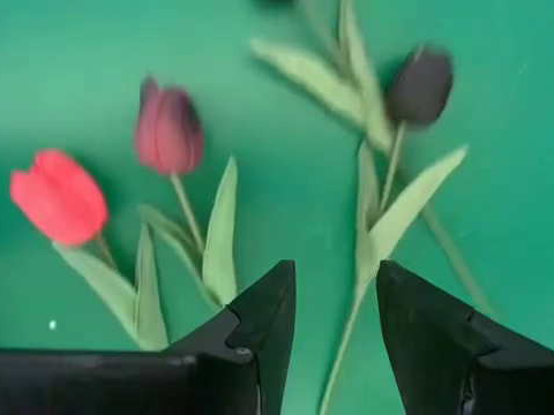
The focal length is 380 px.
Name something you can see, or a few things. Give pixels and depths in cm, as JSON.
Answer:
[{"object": "dark red tulip", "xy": [169, 127], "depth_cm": 16.4}, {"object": "pink tulip", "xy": [59, 197], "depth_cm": 15.5}, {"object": "near-black tulip", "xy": [420, 84], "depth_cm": 19.5}]

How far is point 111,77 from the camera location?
0.649 feet

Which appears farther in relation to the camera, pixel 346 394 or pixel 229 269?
pixel 346 394

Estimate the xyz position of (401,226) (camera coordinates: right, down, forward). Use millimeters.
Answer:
(74, 11, 220)

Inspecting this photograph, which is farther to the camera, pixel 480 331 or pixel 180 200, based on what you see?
pixel 180 200

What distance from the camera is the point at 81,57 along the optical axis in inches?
7.63

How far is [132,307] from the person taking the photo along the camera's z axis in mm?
224

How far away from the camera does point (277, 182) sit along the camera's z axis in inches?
8.79

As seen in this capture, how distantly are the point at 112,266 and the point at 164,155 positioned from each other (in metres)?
0.087

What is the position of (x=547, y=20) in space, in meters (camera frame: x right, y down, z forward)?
(0.174, -0.120, 0.232)

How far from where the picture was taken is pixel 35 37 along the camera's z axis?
7.45 inches

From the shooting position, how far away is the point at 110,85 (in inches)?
7.82

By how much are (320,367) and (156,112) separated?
19.4cm

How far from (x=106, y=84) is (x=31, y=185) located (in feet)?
0.236

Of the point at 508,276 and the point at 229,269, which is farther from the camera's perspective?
the point at 508,276

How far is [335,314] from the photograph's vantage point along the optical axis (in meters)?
0.247

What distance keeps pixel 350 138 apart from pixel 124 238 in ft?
0.470

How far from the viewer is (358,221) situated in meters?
0.229
